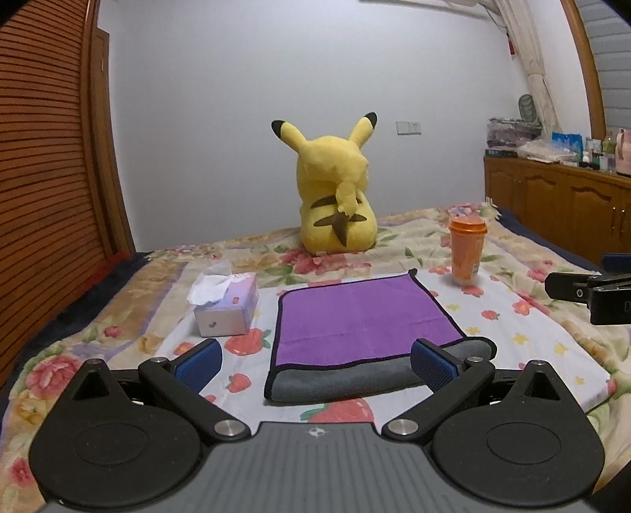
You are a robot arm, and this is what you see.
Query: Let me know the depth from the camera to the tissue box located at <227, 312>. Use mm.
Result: About 474 millimeters.
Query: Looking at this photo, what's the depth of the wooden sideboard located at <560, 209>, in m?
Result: About 1.14 meters.
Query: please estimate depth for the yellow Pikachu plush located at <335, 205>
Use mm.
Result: About 828 millimeters.
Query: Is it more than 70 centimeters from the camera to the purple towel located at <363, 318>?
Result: No.
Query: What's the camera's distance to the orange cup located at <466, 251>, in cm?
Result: About 54 centimeters.
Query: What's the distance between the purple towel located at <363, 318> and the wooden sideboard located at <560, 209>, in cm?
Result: About 143 centimeters.
